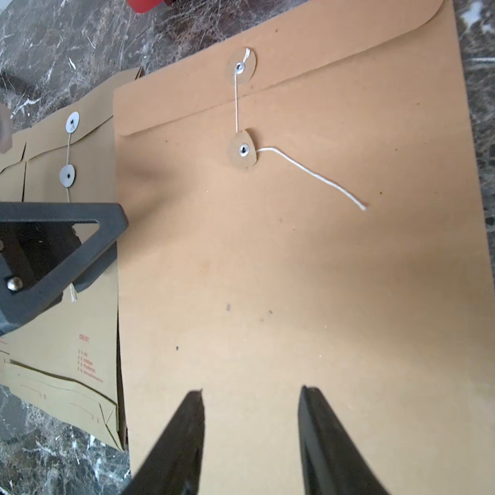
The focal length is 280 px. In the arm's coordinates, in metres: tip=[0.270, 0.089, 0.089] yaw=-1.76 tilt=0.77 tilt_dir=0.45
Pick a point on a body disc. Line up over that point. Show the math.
Body disc: pixel (243, 150)
Where the gripper would land: (320, 354)
Offset right in the image ≈ -0.047 m
Offset up in the image ≈ 0.123 m
Image right, in the arm's axes = (cos(yaw), sin(yaw)) = (cos(-1.76), sin(-1.76)) = (-0.188, -0.982)
Image up, in the arm's axes = (-sin(yaw), cos(yaw)) = (0.982, -0.188)
Move = offset right × image right + offset up × image up = -0.047 × (-0.188, -0.982) + 0.123 × (0.982, -0.188) = (0.130, 0.023) m
Target = tip + move = (0.270, 0.089) + (0.130, 0.023) = (0.400, 0.112) m
Length of the move = √(0.130² + 0.023²) = 0.132 m
Lined up before moving (within 0.02 m)? 0.132 ≥ 0.02, so no
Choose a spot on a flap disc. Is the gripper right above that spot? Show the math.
Flap disc: pixel (242, 65)
Where the gripper would land: (320, 354)
Offset right in the image ≈ -0.048 m
Offset up in the image ≈ 0.182 m
Image right, in the arm's axes = (cos(yaw), sin(yaw)) = (cos(-1.76), sin(-1.76)) = (-0.188, -0.982)
Image up, in the arm's axes = (-sin(yaw), cos(yaw)) = (0.982, -0.188)
Move = offset right × image right + offset up × image up = -0.048 × (-0.188, -0.982) + 0.182 × (0.982, -0.188) = (0.188, 0.013) m
Target = tip + move = (0.270, 0.089) + (0.188, 0.013) = (0.458, 0.102) m
Length of the move = √(0.188² + 0.013²) = 0.188 m
Lined up (within 0.02 m)? 0.188 ≥ 0.02, so no
